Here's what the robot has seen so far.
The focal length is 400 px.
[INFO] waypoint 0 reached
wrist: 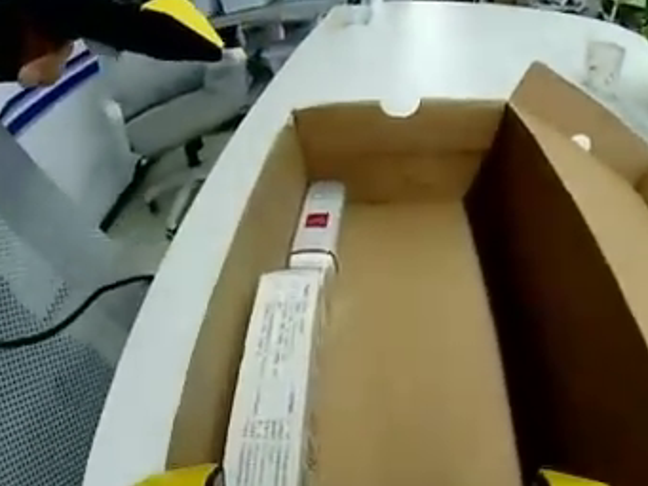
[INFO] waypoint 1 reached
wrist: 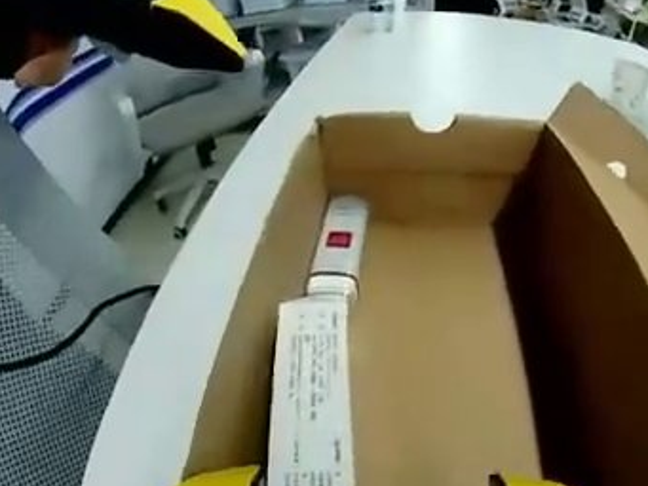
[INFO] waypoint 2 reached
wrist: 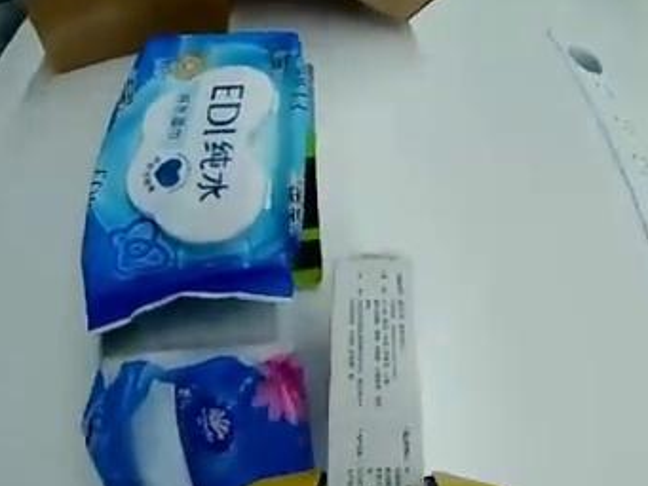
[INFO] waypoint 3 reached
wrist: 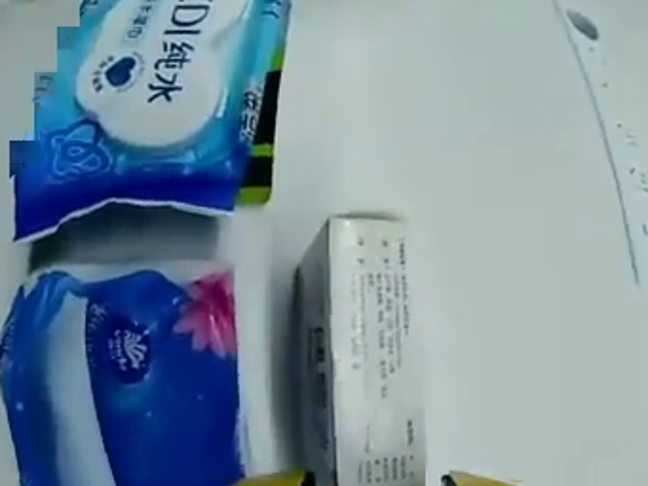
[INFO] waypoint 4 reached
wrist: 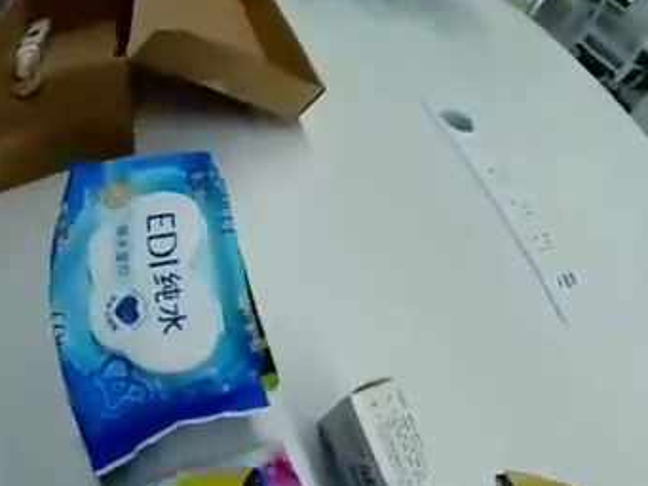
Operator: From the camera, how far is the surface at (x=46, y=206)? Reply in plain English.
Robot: The distance from the camera to the surface at (x=46, y=206) is 25.4 cm.
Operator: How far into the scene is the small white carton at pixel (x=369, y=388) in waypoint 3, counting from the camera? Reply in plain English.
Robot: The small white carton at pixel (x=369, y=388) in waypoint 3 has a depth from the camera of 10.9 cm.
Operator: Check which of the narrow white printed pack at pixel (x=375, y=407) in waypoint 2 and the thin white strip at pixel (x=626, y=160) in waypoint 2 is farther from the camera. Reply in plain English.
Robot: Between the narrow white printed pack at pixel (x=375, y=407) in waypoint 2 and the thin white strip at pixel (x=626, y=160) in waypoint 2, the one lying at greater depth is the thin white strip.
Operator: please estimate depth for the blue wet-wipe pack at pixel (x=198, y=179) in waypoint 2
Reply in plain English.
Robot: Seen from the camera, the blue wet-wipe pack at pixel (x=198, y=179) in waypoint 2 lies at a depth of 18.4 cm.
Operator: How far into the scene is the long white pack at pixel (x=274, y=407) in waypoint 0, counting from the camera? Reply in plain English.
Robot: The long white pack at pixel (x=274, y=407) in waypoint 0 appears at a camera distance of 13.4 cm.
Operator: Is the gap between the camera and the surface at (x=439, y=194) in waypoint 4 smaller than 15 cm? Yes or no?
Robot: no
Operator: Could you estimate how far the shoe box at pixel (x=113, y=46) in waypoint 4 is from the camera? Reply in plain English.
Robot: The shoe box at pixel (x=113, y=46) in waypoint 4 has a depth from the camera of 37.6 cm.
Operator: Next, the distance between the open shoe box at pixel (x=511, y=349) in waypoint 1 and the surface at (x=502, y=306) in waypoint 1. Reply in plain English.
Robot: The straight-line distance between the open shoe box at pixel (x=511, y=349) in waypoint 1 and the surface at (x=502, y=306) in waypoint 1 is 3.2 cm.
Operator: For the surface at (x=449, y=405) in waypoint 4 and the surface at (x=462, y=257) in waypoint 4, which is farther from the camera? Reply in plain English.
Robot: Looking at the surface at (x=449, y=405) in waypoint 4 and the surface at (x=462, y=257) in waypoint 4, the one further back is the surface at (x=462, y=257) in waypoint 4.
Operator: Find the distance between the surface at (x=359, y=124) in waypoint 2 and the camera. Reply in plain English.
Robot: From where the picture was taken, the surface at (x=359, y=124) in waypoint 2 is about 24.7 cm away.
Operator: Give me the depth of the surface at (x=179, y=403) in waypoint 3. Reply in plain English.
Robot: The distance between the lens and the surface at (x=179, y=403) in waypoint 3 is 10.9 cm.
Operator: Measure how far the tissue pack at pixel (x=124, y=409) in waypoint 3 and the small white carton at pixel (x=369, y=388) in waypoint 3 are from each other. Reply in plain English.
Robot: Measured point to point, the tissue pack at pixel (x=124, y=409) in waypoint 3 and the small white carton at pixel (x=369, y=388) in waypoint 3 are 7.2 cm apart.
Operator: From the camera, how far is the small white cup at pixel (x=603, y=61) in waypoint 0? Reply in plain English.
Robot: The camera sees the small white cup at pixel (x=603, y=61) in waypoint 0 at a depth of 47.4 cm.
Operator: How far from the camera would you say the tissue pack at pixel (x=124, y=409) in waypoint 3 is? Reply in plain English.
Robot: The camera depth at the tissue pack at pixel (x=124, y=409) in waypoint 3 is 9.9 cm.
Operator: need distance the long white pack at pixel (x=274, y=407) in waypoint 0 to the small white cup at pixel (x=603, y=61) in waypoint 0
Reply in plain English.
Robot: The direct distance between the long white pack at pixel (x=274, y=407) in waypoint 0 and the small white cup at pixel (x=603, y=61) in waypoint 0 works out to 66.3 cm.
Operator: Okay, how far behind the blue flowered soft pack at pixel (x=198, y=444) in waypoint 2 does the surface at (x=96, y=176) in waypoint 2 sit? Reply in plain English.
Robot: Behind the blue flowered soft pack at pixel (x=198, y=444) in waypoint 2, at a greater camera distance, sits the surface at (x=96, y=176) in waypoint 2, by 7.3 cm.
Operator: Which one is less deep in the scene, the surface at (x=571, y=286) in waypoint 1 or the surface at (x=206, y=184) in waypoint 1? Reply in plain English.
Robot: Of the surface at (x=571, y=286) in waypoint 1 and the surface at (x=206, y=184) in waypoint 1, nearest the camera position is the surface at (x=571, y=286) in waypoint 1.
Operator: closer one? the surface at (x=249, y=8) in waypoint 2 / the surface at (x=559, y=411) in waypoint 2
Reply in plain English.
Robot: Between the surface at (x=249, y=8) in waypoint 2 and the surface at (x=559, y=411) in waypoint 2, the one more in the foreground is the surface at (x=559, y=411) in waypoint 2.
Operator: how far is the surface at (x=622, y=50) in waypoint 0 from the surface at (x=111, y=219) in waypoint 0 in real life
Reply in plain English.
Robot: A straight line from the surface at (x=111, y=219) in waypoint 0 to the surface at (x=622, y=50) in waypoint 0 would be 209.1 cm long.
